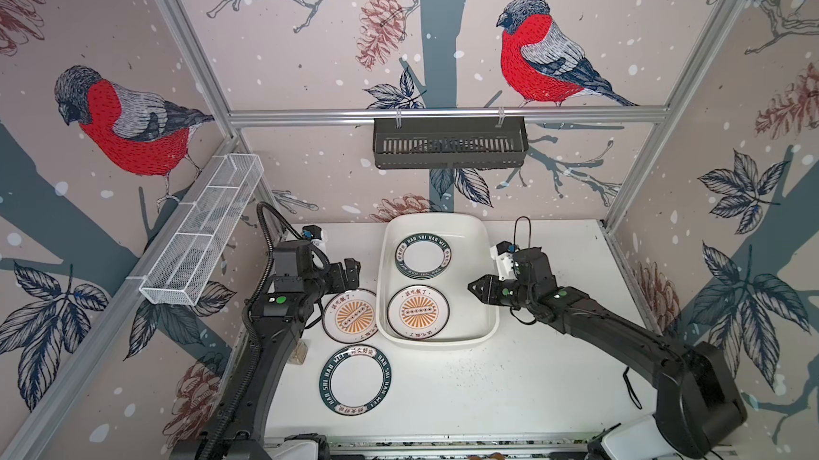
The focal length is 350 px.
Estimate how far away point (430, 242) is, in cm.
116.0
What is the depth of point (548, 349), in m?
0.942
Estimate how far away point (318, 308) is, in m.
0.707
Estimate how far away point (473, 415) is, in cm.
82.7
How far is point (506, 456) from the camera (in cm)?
77.7
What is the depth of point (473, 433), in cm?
81.3
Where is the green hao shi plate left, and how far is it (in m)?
(355, 380), 0.876 m
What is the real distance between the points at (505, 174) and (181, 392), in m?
1.055
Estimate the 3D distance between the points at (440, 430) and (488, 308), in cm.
34.4
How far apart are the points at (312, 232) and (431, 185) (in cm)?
55.3
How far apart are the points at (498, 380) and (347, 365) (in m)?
0.394
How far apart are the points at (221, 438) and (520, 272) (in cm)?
54.5
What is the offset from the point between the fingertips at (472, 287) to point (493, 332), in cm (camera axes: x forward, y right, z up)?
1.0, 5.4, -11.5
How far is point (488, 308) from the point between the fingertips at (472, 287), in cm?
15.4
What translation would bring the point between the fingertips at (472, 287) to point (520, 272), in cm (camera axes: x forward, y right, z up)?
-16.9, 7.5, 4.6
